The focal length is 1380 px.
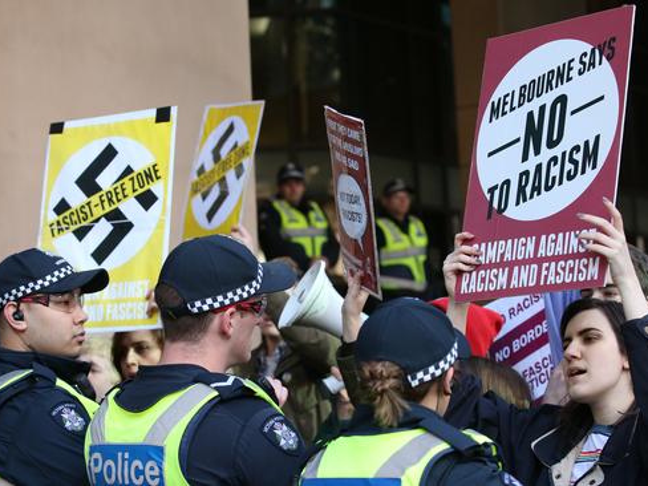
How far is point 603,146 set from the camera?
459cm

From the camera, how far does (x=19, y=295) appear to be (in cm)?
510

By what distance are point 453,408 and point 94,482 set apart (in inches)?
55.0

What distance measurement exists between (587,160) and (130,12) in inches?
218

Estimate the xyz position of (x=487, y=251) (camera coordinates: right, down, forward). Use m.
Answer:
(0.58, 0.03, 4.90)

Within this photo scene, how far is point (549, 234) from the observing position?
4.69m

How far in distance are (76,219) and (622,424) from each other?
334cm

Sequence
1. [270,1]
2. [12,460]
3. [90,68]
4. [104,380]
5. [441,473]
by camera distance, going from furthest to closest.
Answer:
[270,1], [90,68], [104,380], [12,460], [441,473]

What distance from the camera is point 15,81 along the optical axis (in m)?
8.71

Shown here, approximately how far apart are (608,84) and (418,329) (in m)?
1.32

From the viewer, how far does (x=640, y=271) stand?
530 centimetres

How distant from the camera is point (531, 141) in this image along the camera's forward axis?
487cm

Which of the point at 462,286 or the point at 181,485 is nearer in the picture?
the point at 181,485

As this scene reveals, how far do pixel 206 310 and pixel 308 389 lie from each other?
9.88 ft

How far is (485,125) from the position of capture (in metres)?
5.04

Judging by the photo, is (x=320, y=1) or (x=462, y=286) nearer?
(x=462, y=286)

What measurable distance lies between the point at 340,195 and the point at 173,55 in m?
4.45

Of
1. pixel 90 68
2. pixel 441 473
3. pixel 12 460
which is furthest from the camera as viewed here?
pixel 90 68

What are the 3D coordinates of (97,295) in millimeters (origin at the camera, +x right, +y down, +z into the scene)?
(-1104, 256, 6722)

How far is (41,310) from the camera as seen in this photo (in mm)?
5148

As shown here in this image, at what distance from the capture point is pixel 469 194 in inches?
199

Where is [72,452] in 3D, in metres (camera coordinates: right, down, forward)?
(-0.86, 0.71, 4.69)
